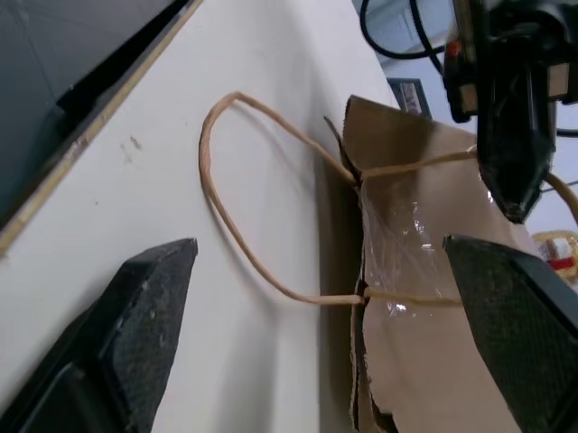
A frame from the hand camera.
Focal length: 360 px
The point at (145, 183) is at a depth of 4.1 in.
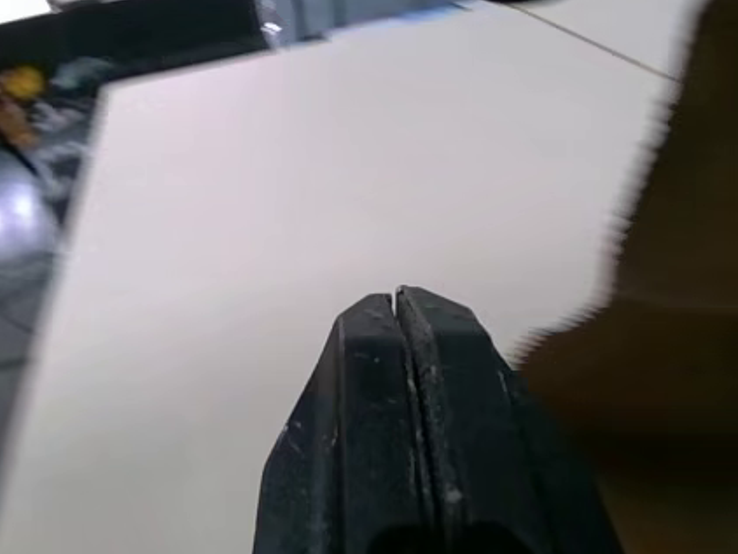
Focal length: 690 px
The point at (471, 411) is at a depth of 2.7 in.
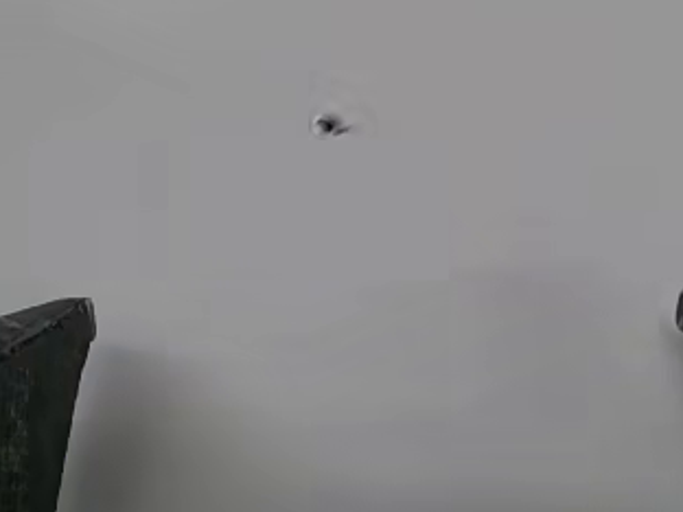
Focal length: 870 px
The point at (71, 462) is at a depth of 4.1 in.
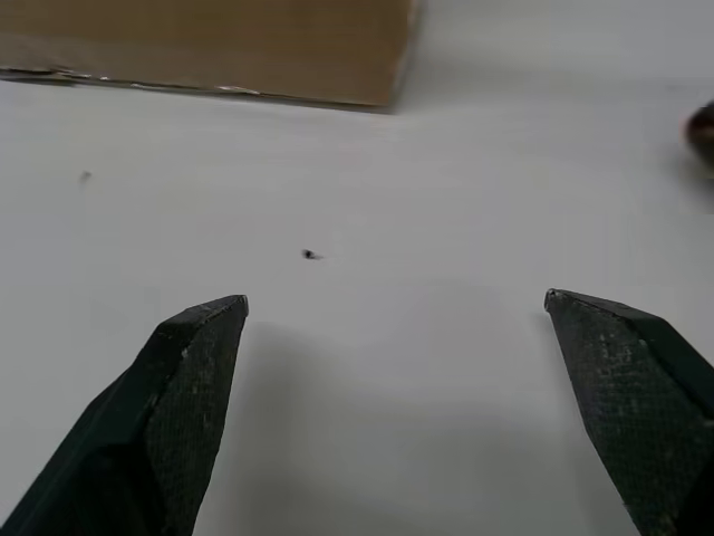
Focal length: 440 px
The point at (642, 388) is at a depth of 2.7 in.
